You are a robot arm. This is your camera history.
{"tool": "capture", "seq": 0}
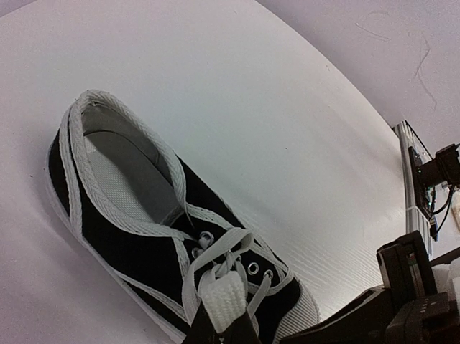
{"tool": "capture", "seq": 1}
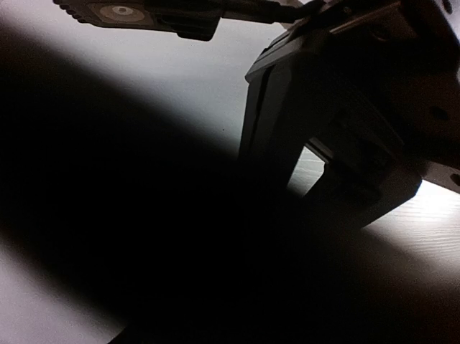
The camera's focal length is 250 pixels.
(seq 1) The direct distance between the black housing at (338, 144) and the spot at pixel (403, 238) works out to 20.1 cm.
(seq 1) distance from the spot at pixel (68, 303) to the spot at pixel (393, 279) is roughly 27.4 cm
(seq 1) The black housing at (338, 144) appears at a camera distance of 7.1 cm.
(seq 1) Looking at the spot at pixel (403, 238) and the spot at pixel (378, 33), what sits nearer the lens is the spot at pixel (378, 33).
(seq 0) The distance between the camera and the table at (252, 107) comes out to 29.3 cm.
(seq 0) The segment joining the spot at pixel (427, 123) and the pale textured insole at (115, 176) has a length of 78.0 cm.
